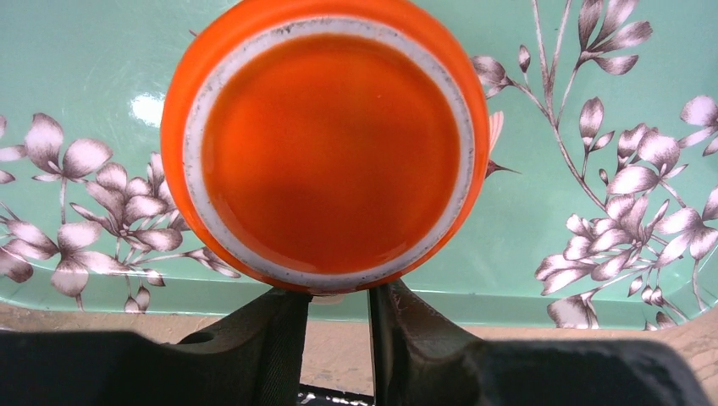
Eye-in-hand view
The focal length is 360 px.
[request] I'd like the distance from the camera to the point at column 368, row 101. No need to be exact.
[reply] 8 centimetres
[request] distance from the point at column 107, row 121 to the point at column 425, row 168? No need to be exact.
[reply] 14 centimetres
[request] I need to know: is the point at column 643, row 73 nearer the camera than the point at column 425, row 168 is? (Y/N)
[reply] N
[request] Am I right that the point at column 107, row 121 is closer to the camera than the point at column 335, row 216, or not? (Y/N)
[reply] N
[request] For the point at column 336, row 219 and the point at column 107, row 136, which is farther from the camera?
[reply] The point at column 107, row 136
